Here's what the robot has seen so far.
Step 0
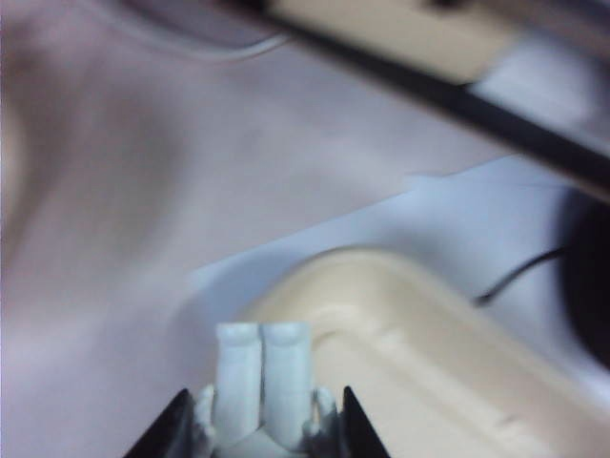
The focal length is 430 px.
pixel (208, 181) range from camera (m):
0.206
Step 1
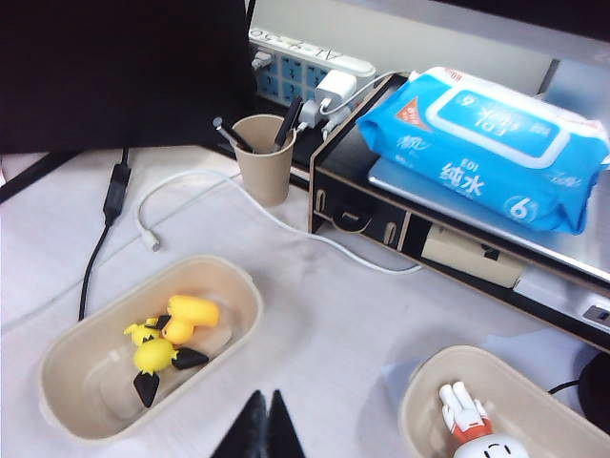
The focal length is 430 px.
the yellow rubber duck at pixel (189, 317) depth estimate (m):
0.403
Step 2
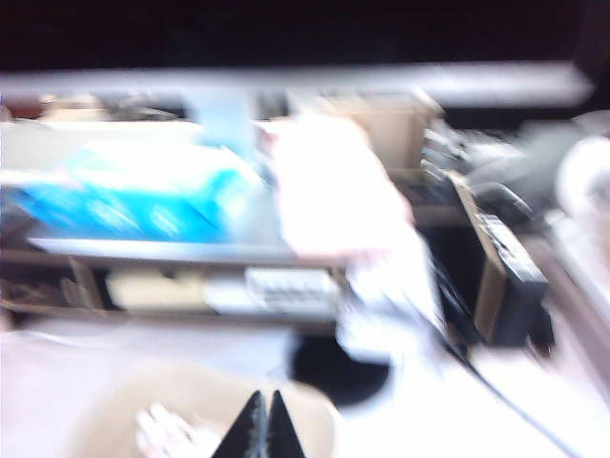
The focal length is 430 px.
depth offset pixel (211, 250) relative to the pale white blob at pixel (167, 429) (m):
0.060
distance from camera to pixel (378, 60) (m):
0.359
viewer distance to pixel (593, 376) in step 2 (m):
0.399
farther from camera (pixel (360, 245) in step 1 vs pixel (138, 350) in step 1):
pixel (360, 245) in step 1
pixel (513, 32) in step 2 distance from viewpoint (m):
0.339
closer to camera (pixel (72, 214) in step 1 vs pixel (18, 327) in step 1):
pixel (18, 327) in step 1
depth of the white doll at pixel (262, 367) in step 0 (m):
0.095
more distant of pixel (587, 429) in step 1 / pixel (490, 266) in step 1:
pixel (490, 266) in step 1
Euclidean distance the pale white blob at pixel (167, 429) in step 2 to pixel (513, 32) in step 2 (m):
0.406
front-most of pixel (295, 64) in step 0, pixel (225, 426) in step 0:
pixel (225, 426) in step 0
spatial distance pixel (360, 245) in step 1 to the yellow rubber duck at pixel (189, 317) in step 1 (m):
0.212
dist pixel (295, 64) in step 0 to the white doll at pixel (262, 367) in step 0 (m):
0.172
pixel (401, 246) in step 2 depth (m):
0.385
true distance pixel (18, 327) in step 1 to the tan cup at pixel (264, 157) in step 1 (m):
0.299
